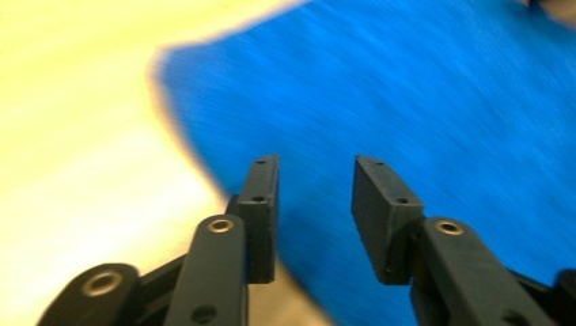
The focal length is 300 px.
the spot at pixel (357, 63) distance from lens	18.0 cm
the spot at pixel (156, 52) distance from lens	16.3 cm
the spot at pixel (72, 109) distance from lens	13.6 cm
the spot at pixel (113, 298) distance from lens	5.1 cm
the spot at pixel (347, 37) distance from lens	19.0 cm
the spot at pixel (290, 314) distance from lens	11.3 cm
